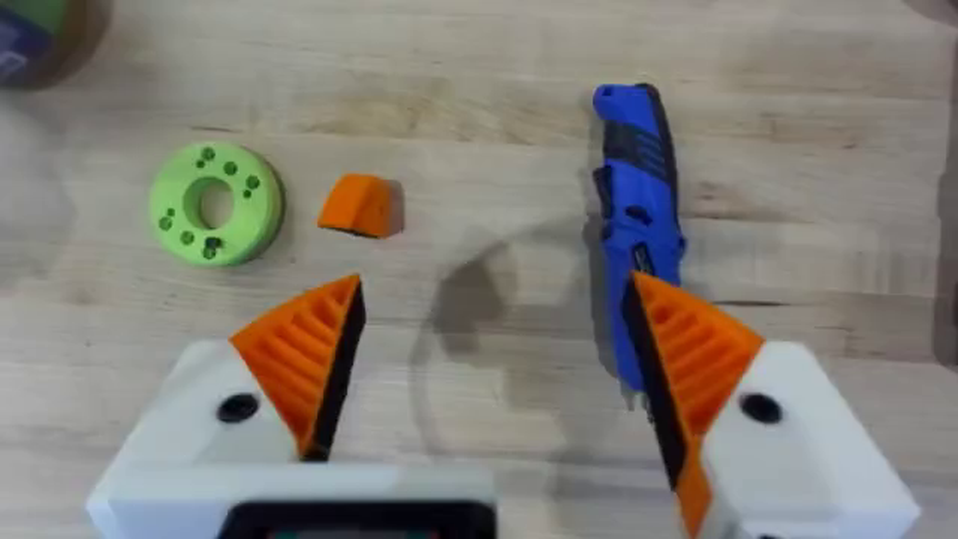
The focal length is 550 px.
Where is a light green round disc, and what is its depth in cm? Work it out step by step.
Location: (207, 163)
Opposite edges: (150, 204), (282, 204)
Apparent span = 282 - 150 = 132 px
Physical span ~ 9.2 cm
Depth = focal length * physical span / apparent span = 550 * 9.2 / 132 = 38.3 cm
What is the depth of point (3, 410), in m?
0.41
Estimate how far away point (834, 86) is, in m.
0.39
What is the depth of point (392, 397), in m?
0.40
